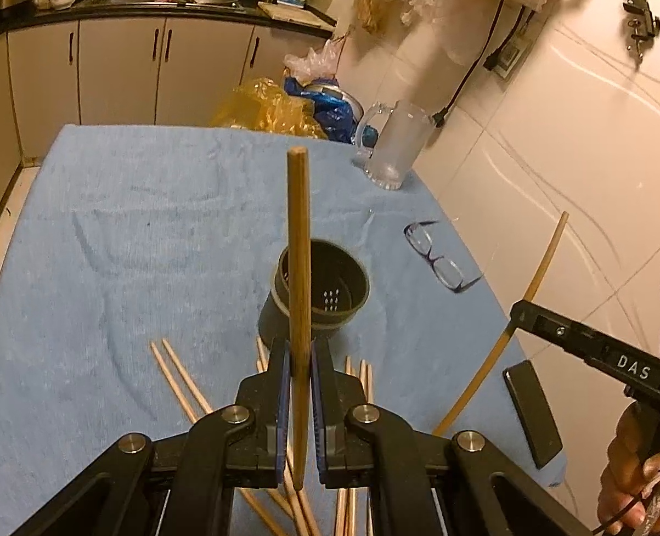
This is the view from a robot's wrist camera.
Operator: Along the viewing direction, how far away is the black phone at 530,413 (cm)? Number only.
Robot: 38.8
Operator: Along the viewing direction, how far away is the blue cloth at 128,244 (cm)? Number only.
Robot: 33.4
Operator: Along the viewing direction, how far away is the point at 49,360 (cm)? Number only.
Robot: 22.3
